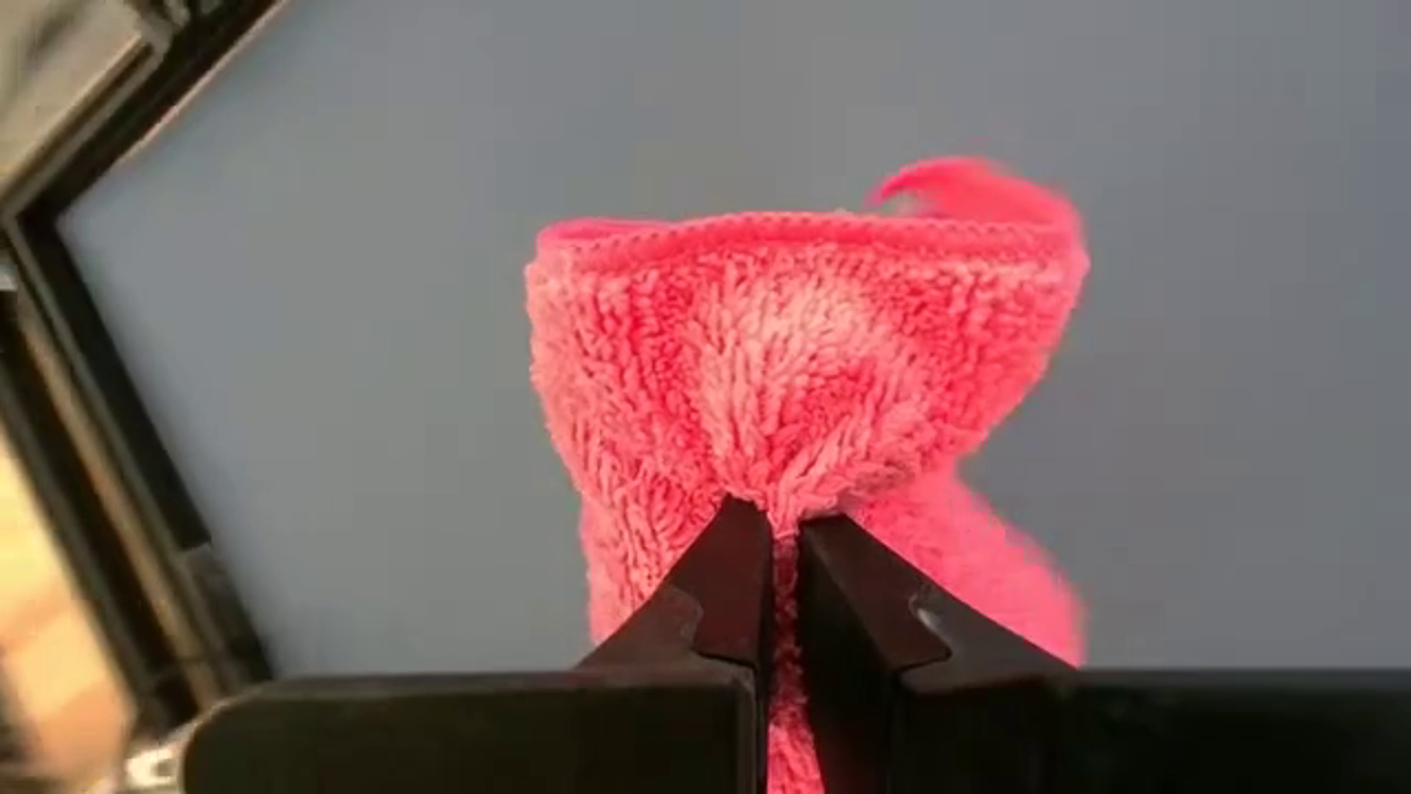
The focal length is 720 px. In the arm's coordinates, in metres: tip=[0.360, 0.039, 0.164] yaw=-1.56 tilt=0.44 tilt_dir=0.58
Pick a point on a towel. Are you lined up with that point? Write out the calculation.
Towel: pixel (785, 353)
Where the gripper would land: (847, 463)
Offset right in the image ~ 0.002 m
Offset up in the image ~ 0.026 m
Image right, in the arm's axes = (cos(yaw), sin(yaw)) = (cos(-1.56), sin(-1.56)) = (0.011, -1.000)
Image up, in the arm's axes = (-sin(yaw), cos(yaw)) = (1.000, 0.011)
Move = offset right * image right + offset up * image up = 0.002 * (0.011, -1.000) + 0.026 * (1.000, 0.011) = (0.026, -0.002) m
Target = tip + move = (0.360, 0.039) + (0.026, -0.002) = (0.386, 0.037) m
Distance to move = sqrt(0.026**2 + (-0.002)**2) = 0.026 m
Lined up (within 0.02 m)? 0.026 >= 0.02, so no
